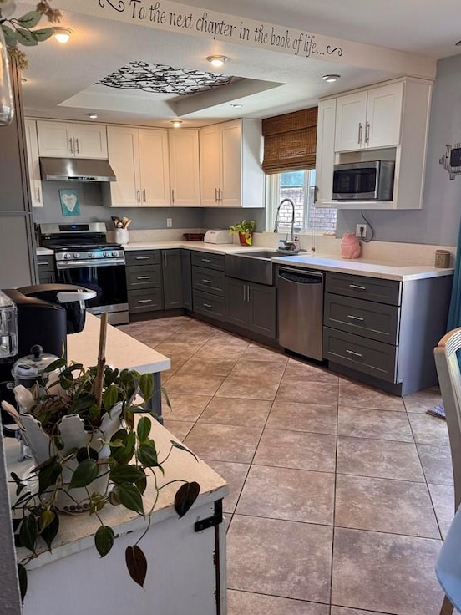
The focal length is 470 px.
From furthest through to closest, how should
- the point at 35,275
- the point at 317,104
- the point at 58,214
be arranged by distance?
the point at 58,214, the point at 317,104, the point at 35,275

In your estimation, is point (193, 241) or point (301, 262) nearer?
point (301, 262)

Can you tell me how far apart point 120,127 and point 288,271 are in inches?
119

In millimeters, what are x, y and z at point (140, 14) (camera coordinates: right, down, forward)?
(-470, -1534, 2515)

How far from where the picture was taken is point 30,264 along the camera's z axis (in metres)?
2.64

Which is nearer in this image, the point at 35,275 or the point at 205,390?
the point at 35,275

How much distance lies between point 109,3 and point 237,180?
3.15m

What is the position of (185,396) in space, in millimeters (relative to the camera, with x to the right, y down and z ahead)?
(-345, 689, 3661)

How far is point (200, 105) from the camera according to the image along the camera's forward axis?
4.97 metres

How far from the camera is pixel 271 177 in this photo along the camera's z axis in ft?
18.3

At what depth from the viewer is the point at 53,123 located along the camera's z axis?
5.39m

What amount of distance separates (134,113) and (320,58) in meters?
2.82

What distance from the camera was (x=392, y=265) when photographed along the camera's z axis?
154 inches

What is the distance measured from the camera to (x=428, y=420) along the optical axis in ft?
10.5

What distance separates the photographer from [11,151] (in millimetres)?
2449

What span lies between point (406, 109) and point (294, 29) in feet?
3.88

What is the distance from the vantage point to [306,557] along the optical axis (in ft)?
6.46

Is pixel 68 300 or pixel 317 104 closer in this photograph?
pixel 68 300

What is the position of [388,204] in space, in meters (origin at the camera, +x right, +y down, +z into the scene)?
(1.27, -0.83, 3.80)

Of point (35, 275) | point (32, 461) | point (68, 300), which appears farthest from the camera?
point (35, 275)

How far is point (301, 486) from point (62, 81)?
345 centimetres

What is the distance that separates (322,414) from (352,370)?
2.63ft

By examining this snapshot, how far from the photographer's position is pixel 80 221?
6.00 metres
